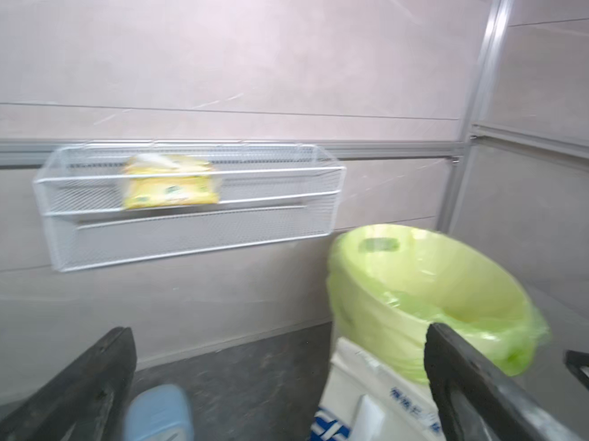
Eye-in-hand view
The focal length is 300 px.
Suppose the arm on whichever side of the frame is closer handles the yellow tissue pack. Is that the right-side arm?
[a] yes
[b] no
b
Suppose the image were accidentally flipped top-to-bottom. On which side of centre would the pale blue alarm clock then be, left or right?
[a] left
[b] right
a
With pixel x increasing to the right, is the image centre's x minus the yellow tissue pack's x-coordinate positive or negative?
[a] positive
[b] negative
a
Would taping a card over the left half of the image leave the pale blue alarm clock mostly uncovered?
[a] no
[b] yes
a
